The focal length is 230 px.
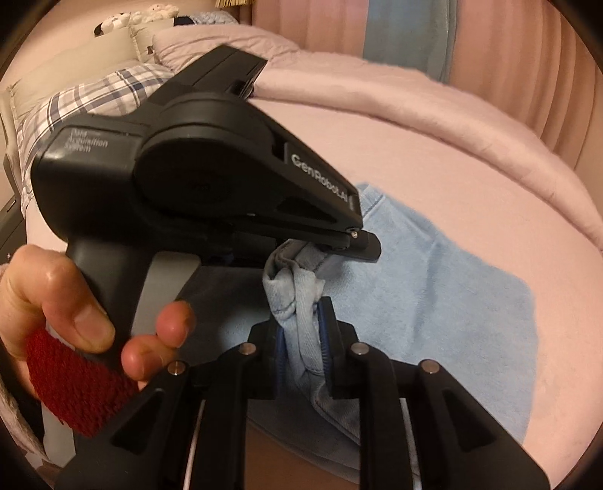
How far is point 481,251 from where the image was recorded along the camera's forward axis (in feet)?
0.609

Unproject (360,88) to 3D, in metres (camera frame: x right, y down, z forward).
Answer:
(0.133, -0.347, 0.413)

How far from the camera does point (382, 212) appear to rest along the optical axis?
187 millimetres

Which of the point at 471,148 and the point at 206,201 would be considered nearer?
the point at 206,201

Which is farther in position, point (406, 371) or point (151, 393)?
point (406, 371)

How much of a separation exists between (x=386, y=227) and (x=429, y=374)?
0.132 meters

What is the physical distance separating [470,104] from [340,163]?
2.138ft

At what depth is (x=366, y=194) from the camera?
0.199 metres

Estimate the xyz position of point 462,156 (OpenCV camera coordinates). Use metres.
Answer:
(0.309, -0.169, 0.339)

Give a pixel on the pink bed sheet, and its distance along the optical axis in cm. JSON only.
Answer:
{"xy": [470, 195], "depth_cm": 25.2}

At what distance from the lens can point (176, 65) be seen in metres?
0.546

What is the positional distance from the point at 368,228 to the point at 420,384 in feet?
0.442

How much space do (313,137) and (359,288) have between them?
0.883 feet

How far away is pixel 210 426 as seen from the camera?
4.4 centimetres

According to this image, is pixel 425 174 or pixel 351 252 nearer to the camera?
pixel 351 252

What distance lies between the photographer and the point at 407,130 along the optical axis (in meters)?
0.389

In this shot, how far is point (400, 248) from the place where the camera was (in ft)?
0.547

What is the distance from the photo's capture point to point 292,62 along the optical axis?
731 millimetres
